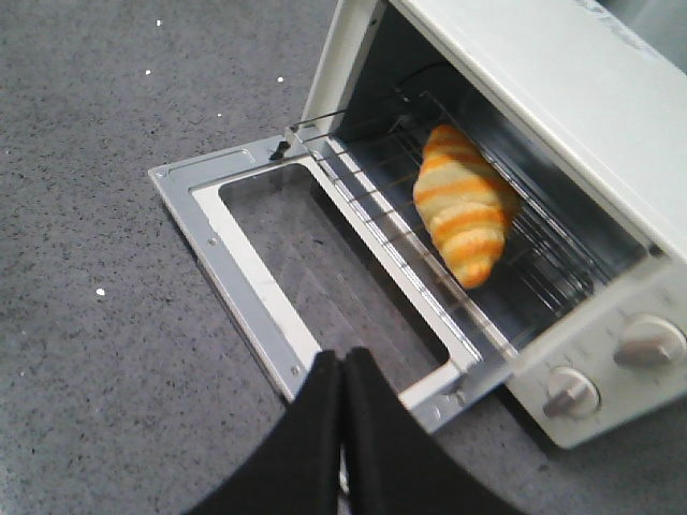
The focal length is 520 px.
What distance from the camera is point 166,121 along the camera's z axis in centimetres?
50.2

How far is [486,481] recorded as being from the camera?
38.4 cm

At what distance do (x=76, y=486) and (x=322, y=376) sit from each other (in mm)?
280

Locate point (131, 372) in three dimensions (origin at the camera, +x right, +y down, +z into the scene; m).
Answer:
(-0.144, 0.084, 0.351)

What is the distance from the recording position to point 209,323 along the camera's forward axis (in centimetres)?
39.0

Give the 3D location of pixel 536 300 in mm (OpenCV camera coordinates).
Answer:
(160, 47, 449)

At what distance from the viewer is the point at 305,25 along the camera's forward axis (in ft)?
2.212

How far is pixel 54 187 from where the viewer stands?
0.420 m

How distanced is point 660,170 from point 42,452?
402 millimetres

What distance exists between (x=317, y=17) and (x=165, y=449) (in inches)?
22.22

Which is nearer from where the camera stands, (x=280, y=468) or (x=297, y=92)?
(x=280, y=468)

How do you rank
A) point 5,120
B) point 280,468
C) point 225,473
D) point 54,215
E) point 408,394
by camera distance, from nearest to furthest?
point 280,468
point 225,473
point 408,394
point 54,215
point 5,120

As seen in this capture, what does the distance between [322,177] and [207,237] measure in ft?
0.404

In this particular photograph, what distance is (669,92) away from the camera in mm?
393

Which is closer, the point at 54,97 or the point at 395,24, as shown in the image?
the point at 395,24

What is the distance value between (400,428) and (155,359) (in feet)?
1.044

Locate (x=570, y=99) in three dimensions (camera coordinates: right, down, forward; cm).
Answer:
(14.1, -9.3, 33.6)

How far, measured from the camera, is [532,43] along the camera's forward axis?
1.214 ft

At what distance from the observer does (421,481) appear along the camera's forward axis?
6.7 centimetres

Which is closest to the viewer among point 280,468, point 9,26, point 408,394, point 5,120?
point 280,468

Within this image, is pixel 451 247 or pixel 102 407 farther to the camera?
pixel 451 247

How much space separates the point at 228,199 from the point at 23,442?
219mm

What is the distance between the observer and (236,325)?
393mm
